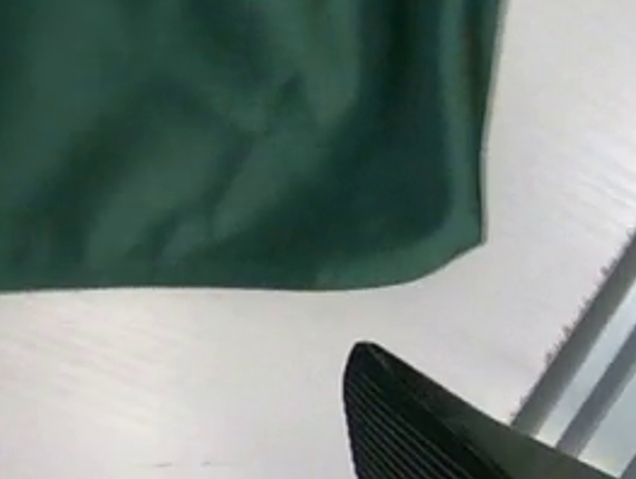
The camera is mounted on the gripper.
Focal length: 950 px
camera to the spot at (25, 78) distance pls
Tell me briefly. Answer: Around 23.6 centimetres.
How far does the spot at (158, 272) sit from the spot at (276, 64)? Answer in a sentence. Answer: I'd say 6.6 centimetres.
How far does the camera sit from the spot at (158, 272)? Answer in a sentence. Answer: Its depth is about 26.4 centimetres.
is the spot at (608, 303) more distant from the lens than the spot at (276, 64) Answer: yep
